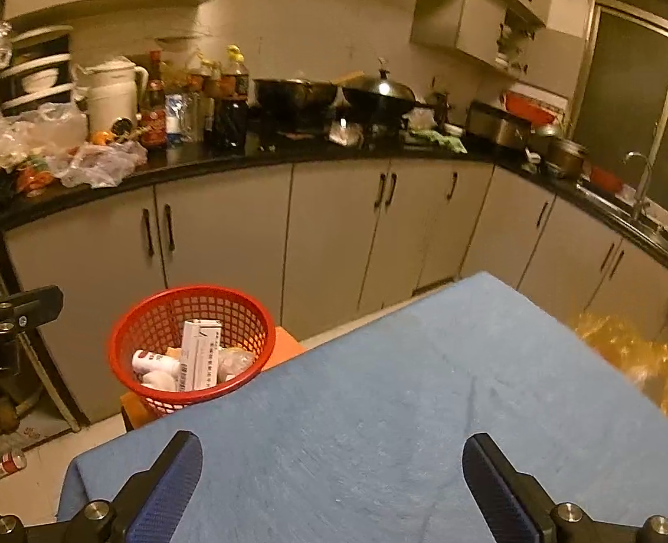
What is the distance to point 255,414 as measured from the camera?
0.329 meters

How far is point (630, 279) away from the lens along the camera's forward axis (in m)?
1.186

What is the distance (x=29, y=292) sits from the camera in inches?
5.22

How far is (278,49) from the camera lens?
126.8 cm

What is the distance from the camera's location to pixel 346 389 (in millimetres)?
374

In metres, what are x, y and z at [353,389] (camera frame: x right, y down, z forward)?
(0.021, 0.127, 0.378)

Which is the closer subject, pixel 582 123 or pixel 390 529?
pixel 390 529

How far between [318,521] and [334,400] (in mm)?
134

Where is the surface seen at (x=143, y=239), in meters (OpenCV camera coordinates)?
(-0.476, -0.097, 0.820)

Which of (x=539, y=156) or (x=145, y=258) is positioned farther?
(x=539, y=156)

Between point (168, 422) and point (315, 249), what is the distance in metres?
0.960

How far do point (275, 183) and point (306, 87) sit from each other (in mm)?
364

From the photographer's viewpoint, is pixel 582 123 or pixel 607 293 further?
pixel 582 123

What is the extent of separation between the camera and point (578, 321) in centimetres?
79.0

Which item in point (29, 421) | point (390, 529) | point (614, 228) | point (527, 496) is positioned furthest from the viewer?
point (614, 228)

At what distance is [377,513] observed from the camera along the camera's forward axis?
258 millimetres

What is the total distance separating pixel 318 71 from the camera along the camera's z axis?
142.9 centimetres

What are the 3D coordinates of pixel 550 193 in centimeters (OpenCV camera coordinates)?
(99.5, -40.2, 144.8)

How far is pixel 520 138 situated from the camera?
5.091 feet

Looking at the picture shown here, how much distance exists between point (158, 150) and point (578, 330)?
1.197m

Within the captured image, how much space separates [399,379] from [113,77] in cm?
101.5

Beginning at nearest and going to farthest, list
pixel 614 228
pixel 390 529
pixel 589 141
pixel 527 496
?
pixel 527 496 < pixel 390 529 < pixel 614 228 < pixel 589 141

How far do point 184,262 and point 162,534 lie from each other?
0.947 metres
